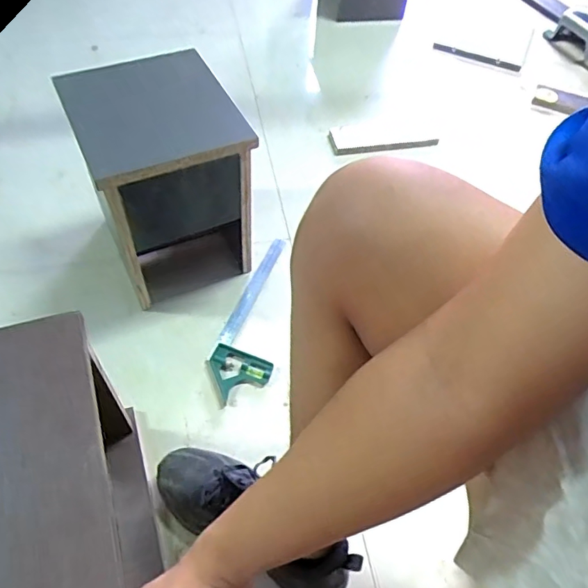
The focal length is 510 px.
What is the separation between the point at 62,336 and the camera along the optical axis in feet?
1.743

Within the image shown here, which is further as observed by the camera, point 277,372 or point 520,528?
point 277,372

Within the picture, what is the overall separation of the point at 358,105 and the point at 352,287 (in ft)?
4.156

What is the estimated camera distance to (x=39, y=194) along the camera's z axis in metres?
1.151

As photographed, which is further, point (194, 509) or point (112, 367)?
point (112, 367)

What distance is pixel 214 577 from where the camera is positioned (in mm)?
396

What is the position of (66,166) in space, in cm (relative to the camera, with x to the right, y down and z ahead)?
(-52.2, -29.3, 116.1)

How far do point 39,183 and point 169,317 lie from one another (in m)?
0.524

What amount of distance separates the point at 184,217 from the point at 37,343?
0.355 m

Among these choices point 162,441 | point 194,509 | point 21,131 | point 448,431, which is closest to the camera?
point 448,431

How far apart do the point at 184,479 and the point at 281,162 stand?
86.5 cm

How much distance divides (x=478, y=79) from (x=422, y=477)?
62.60 inches

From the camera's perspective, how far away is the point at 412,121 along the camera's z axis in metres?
1.603

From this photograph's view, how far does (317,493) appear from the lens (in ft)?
1.136

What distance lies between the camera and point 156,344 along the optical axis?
859 millimetres

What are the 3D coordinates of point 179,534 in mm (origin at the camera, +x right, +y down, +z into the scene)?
(-156, 328, 692)

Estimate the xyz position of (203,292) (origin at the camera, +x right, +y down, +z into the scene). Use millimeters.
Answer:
(-168, -3, 946)

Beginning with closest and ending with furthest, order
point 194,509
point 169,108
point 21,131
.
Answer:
point 194,509 → point 169,108 → point 21,131

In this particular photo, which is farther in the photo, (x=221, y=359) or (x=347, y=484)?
(x=221, y=359)

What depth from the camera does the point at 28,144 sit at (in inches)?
45.13

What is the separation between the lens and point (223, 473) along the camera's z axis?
2.241 ft

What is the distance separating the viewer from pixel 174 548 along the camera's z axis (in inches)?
27.11

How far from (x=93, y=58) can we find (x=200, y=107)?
2.842 ft
